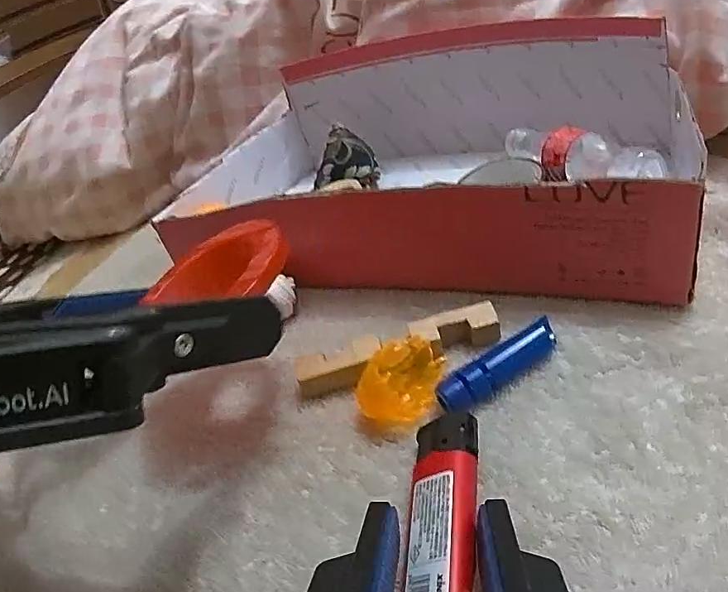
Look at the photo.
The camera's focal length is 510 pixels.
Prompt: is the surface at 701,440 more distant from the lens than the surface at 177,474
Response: No

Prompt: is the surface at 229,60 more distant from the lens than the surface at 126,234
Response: No

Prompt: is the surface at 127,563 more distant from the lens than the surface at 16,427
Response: Yes

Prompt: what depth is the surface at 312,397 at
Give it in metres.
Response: 0.189 metres

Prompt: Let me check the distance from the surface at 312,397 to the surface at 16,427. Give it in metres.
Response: 0.122 metres

